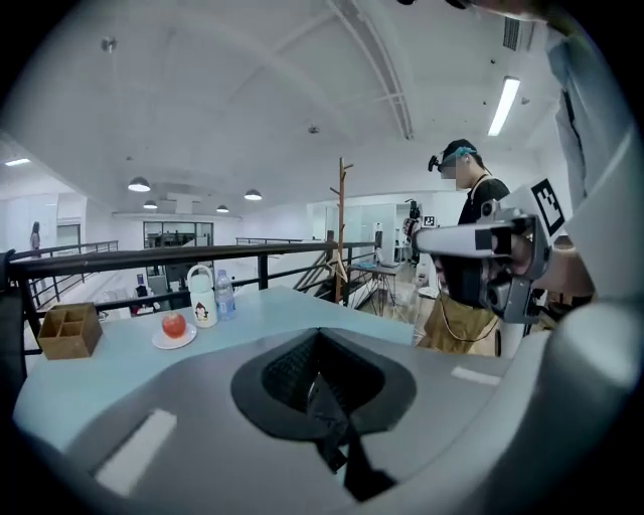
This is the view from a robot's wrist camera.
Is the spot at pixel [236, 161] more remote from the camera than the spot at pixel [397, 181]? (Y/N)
Y
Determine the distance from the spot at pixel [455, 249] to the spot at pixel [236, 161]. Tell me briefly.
Around 5.2 meters.
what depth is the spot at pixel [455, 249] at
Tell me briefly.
0.1 meters.
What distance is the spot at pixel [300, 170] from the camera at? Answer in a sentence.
It's 4.2 meters away.
